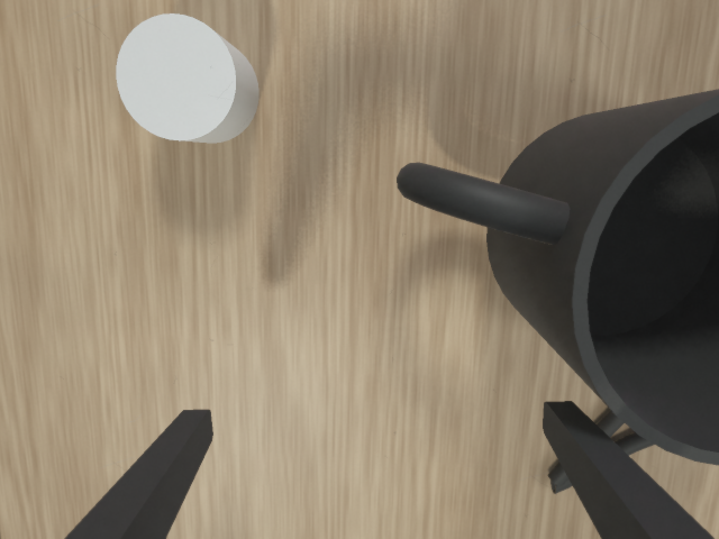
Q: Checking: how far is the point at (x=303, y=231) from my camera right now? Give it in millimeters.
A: It's roughly 185 mm from the lens.
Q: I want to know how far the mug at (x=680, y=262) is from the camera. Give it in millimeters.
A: Its depth is about 180 mm.
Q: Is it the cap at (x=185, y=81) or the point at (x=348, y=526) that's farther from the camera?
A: The point at (x=348, y=526) lies farther out.
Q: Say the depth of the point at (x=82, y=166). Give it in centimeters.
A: 18.2 cm.
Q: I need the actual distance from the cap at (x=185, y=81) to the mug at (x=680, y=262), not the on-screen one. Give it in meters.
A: roughly 0.171 m
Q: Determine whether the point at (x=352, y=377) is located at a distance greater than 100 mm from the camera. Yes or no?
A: Yes
